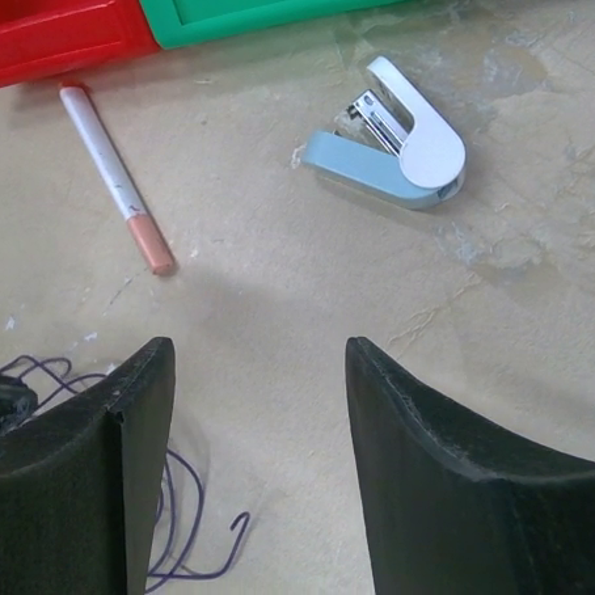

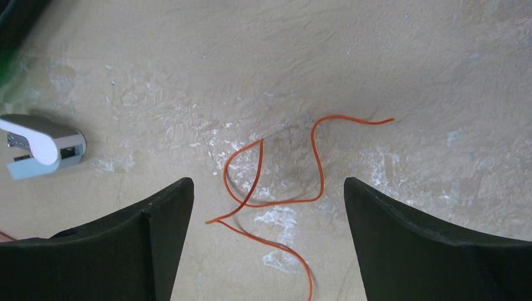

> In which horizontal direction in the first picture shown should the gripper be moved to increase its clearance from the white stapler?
Left
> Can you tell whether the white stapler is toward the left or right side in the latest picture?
Left
